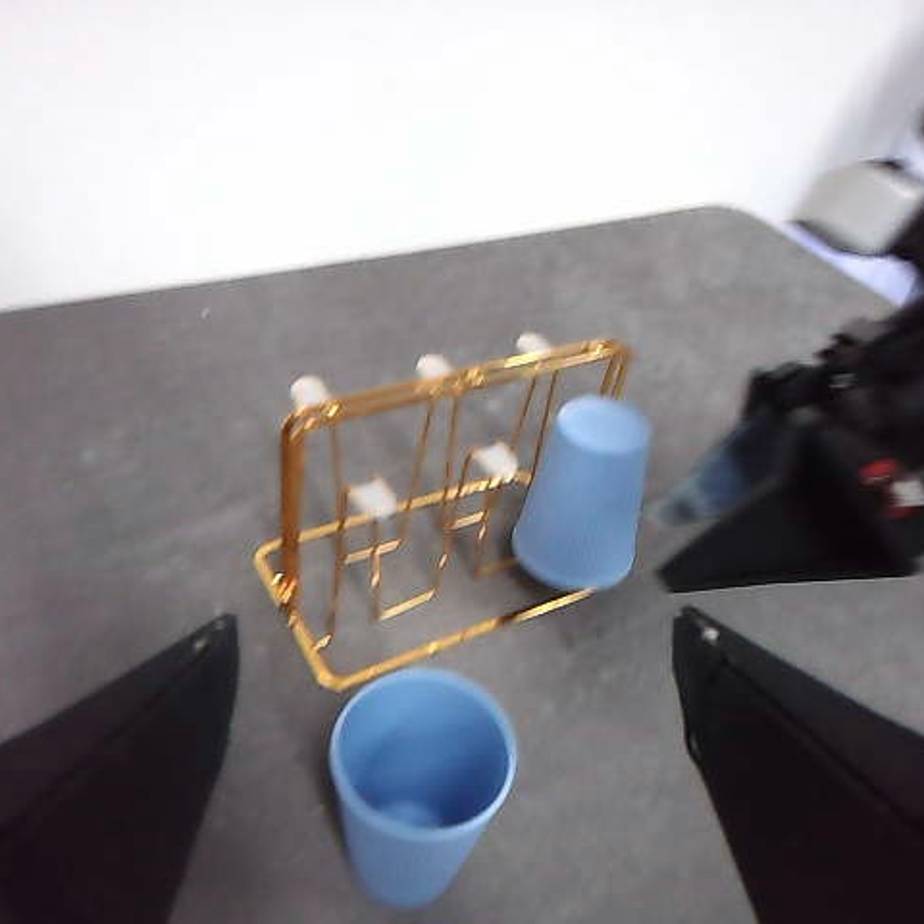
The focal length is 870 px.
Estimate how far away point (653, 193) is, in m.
1.09
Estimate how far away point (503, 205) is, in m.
0.99
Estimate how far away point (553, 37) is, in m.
0.88
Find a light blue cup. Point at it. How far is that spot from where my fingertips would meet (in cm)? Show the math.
Where the fingertips would meet: pixel (456, 640), depth ≈ 13.3 cm
Light blue cup: pixel (424, 742), depth ≈ 44.8 cm
Ahead = object depth - fingertip depth = 44.8 - 13.3 = 31.5 cm
Right of the fingertips ≈ -1.6 cm
Down from the fingertips ≈ 11.6 cm
Total distance = √(ahead² + right² + down²) = √(31.5² + (-1.6)² + 11.6²) = 33.6 cm
